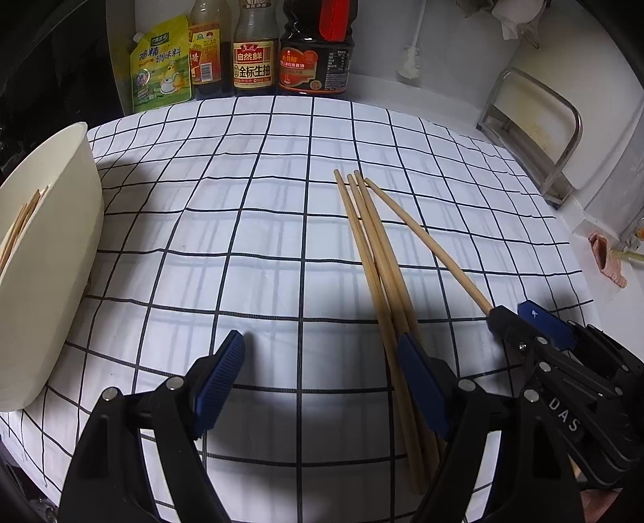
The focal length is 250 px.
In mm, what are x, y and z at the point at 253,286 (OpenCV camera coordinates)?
(-40, 10, 140)

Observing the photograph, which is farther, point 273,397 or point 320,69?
point 320,69

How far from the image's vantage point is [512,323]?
0.116m

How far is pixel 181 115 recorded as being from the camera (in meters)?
0.228

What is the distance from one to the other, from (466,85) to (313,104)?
1.066ft

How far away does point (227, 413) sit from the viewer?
3.97 inches

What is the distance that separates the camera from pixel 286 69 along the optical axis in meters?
0.245

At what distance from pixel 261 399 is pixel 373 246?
116 mm

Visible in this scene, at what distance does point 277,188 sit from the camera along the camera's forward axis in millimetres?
186

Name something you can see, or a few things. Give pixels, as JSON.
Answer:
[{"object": "cream plastic tub", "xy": [60, 257]}]

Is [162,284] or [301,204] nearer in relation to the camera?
[162,284]

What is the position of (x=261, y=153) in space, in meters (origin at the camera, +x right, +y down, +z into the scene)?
(-0.057, -0.111, 0.211)

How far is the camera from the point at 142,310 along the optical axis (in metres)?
0.121

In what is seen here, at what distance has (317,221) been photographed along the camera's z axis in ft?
0.564

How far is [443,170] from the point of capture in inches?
9.15

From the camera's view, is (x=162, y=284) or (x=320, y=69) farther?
(x=320, y=69)

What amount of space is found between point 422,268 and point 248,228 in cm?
12.2

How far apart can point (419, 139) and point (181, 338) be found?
1.007 ft
